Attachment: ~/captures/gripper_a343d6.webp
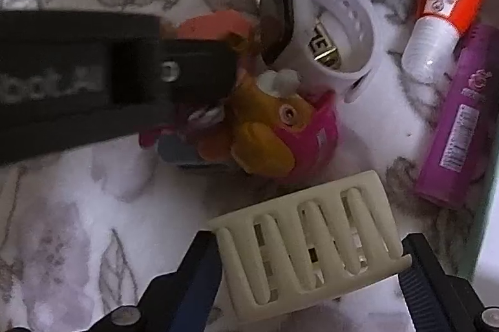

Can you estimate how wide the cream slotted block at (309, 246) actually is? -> About 32 mm
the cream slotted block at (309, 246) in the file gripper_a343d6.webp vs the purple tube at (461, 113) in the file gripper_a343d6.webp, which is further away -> The purple tube
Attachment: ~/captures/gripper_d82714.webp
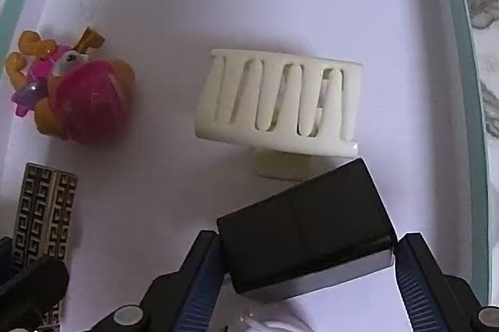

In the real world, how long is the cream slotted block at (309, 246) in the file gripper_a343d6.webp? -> About 50 mm
